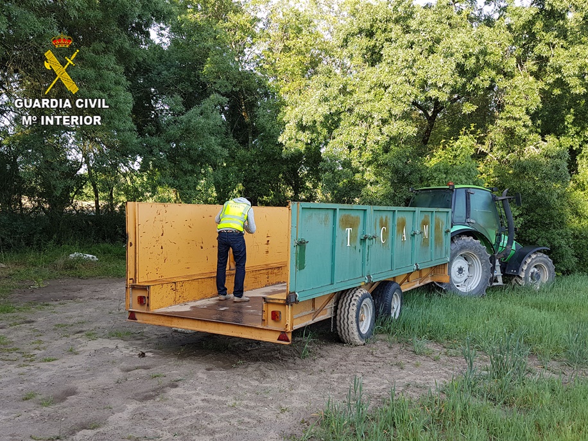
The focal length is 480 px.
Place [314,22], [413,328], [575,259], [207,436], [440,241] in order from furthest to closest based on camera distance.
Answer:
[314,22] → [575,259] → [440,241] → [413,328] → [207,436]

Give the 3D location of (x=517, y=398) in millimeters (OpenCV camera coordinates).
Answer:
(1860, 1481, 4082)

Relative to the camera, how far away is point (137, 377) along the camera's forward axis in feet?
15.4

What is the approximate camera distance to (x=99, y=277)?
11.7m

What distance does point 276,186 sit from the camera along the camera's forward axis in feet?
71.4

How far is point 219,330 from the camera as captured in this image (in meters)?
5.05

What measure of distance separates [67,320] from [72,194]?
32.1 feet

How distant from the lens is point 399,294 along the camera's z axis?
22.8ft

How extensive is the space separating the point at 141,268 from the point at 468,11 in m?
12.1

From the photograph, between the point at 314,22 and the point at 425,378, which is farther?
the point at 314,22

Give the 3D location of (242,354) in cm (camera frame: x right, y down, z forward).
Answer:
(-60, 157, 560)

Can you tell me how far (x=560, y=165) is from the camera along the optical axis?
41.0 ft

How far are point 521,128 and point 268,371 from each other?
1080 cm

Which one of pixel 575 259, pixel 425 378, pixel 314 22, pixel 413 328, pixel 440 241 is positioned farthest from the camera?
pixel 314 22

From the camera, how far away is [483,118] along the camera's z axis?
15435mm

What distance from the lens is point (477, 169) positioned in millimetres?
13164

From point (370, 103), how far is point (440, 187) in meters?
5.01

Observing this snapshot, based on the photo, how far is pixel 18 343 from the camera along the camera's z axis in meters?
5.88

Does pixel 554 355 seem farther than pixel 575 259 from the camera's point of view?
No

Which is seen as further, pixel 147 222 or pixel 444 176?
pixel 444 176

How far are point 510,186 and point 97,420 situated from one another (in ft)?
39.2

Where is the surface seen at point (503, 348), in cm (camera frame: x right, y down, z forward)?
(224, 138, 525)

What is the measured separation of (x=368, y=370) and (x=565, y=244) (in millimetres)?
9696
